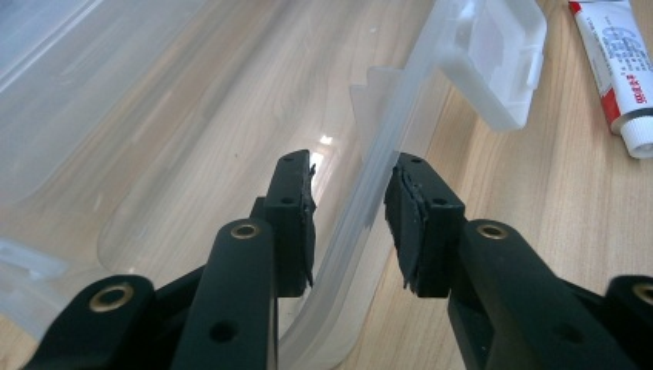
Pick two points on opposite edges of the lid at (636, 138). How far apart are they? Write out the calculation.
Actual size ≈ 1.9 cm
Endpoints: (636, 119), (636, 158)
Size in the image = 158 - 119 = 39 px
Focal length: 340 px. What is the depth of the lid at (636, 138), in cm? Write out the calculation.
Depth = focal length · actual size / size in the image = 340 · 1.9 / 39 = 16.6 cm
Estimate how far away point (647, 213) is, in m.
0.16
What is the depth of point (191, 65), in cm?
27.7
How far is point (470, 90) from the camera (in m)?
0.12
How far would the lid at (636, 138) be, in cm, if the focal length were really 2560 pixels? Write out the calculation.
Depth = focal length · actual size / size in the image = 2560 · 1.9 / 39 = 124.7 cm
